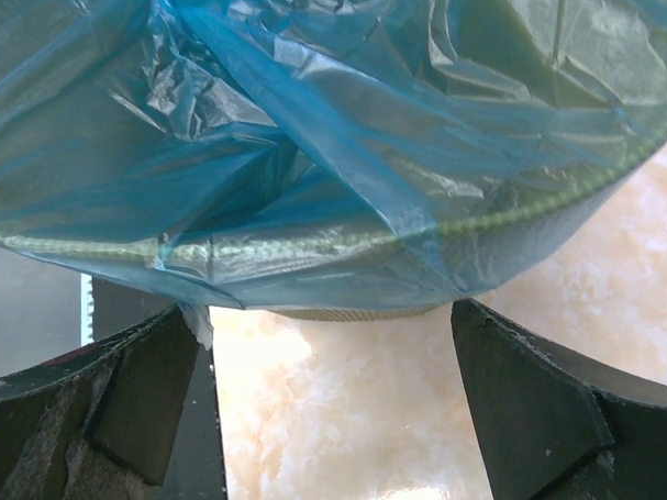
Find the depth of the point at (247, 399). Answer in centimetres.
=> ~38 centimetres
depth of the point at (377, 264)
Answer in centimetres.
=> ~9 centimetres
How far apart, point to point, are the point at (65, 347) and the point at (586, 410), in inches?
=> ~18 inches
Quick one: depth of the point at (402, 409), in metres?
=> ~0.36 metres
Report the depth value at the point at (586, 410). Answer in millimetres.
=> ~72 millimetres
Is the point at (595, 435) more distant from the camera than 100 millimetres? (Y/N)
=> N
